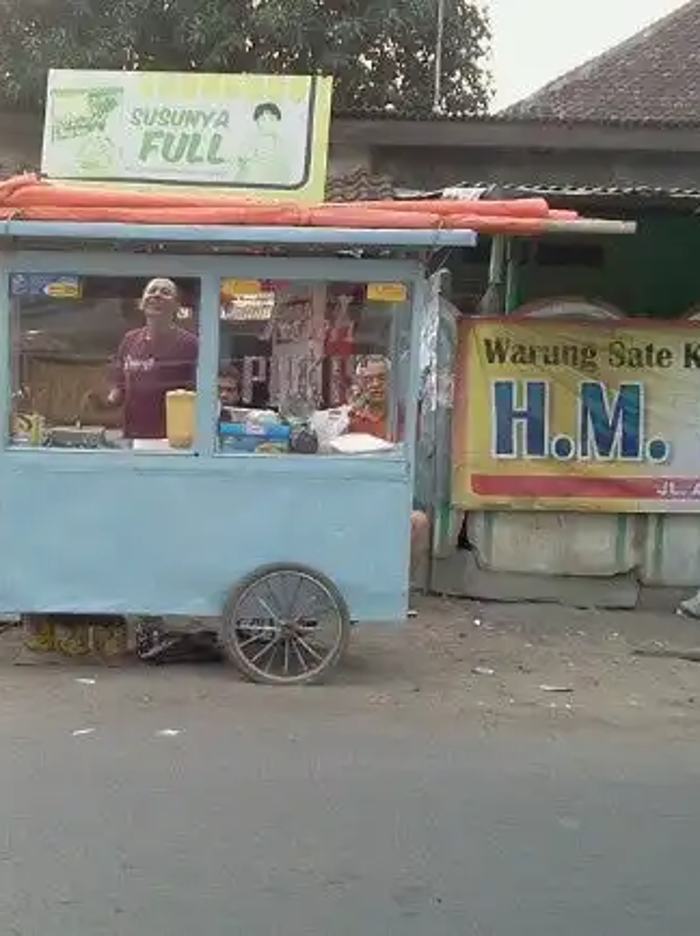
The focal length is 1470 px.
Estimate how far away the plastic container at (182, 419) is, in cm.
734.8
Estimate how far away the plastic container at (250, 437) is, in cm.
735.2
